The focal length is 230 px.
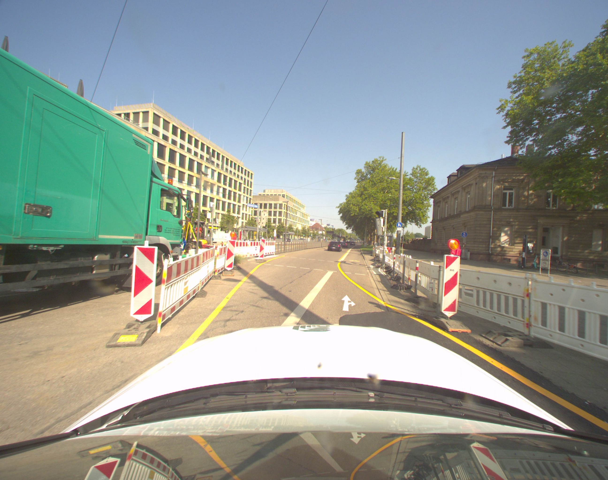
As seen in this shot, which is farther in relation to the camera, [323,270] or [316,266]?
[316,266]

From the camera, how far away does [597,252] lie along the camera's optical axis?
21272 mm

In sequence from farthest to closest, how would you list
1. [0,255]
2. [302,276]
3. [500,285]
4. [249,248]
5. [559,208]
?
[559,208] > [249,248] > [302,276] > [500,285] > [0,255]

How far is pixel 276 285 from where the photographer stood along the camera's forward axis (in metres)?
6.59

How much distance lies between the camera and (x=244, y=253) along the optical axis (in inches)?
512

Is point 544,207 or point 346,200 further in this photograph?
point 346,200

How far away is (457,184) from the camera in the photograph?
2959 centimetres

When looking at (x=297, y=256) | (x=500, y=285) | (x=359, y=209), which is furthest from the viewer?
(x=359, y=209)

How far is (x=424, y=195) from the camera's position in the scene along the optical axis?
1610 inches

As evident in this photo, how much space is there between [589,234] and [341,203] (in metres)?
33.9

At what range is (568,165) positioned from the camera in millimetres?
17736

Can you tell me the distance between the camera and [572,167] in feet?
49.3

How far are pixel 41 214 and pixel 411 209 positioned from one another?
48.6m

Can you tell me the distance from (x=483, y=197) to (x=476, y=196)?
2.93ft

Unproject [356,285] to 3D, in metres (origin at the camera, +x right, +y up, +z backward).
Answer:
(1.54, -1.48, -7.24)

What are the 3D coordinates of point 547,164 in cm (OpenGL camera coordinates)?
(1882, 576, -1792)

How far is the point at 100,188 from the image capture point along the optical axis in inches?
170

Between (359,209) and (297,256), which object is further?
(359,209)

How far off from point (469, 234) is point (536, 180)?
719cm

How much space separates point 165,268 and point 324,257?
1334 centimetres

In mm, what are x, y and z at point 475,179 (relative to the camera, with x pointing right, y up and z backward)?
(18138, 6355, -24638)

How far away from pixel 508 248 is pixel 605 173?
10.8 meters

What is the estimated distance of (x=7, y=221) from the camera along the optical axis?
3.11m
